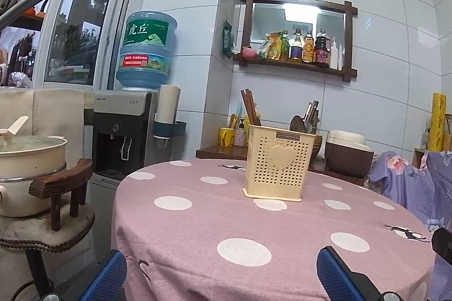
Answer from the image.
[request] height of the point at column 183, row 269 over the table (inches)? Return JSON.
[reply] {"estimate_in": 0.0}
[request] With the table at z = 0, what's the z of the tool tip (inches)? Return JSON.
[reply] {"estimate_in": 3.7}
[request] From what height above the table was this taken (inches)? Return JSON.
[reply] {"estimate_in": 6.4}
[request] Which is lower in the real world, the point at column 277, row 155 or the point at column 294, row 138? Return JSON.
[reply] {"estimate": "point at column 277, row 155"}
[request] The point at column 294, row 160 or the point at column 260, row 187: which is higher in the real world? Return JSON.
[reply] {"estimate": "point at column 294, row 160"}
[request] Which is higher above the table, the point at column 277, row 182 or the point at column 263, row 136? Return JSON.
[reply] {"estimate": "point at column 263, row 136"}
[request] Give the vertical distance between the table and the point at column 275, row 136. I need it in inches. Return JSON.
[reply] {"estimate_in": 5.4}
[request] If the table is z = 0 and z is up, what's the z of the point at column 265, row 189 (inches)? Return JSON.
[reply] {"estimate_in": 0.8}
